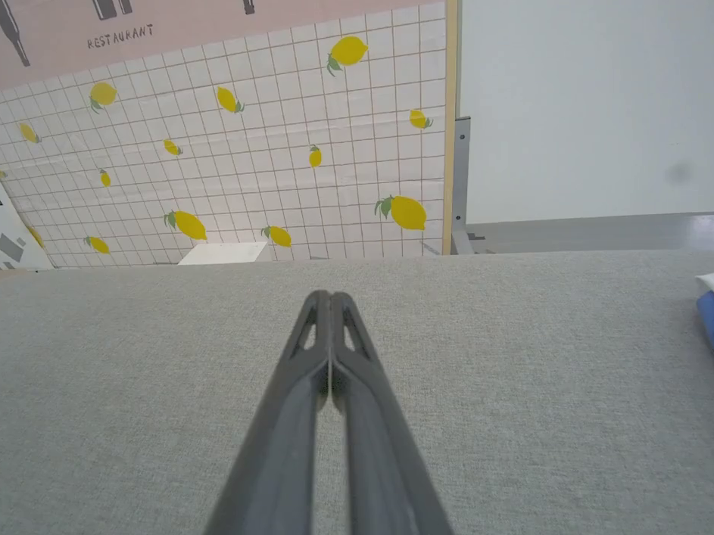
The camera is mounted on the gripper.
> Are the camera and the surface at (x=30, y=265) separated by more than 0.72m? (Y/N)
Y
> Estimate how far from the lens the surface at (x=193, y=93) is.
0.819m
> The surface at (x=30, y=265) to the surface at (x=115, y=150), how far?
0.643m
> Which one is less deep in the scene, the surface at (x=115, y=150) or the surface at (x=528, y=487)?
the surface at (x=528, y=487)
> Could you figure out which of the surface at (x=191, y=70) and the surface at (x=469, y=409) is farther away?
the surface at (x=191, y=70)
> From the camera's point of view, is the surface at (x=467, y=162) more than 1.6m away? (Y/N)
N
